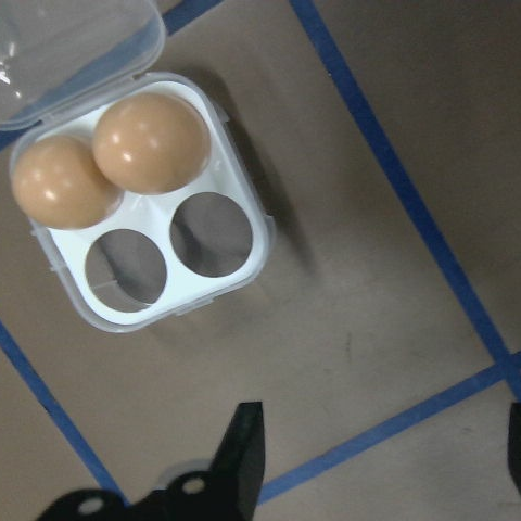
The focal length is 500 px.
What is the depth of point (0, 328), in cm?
28.6
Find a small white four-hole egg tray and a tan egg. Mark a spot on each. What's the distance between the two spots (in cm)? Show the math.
Small white four-hole egg tray: pixel (148, 216), depth ≈ 23.8 cm
Tan egg: pixel (152, 141), depth ≈ 20.4 cm
Offset in the image plane ≈ 3.1 cm
Depth offset = 23.8 − 20.4 = 3.4 cm
Total distance = √(offset in the image plane² + depth offset²) = √(3.1² + 3.4²) = 4.6 cm
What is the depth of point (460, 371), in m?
0.274
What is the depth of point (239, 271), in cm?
23.8
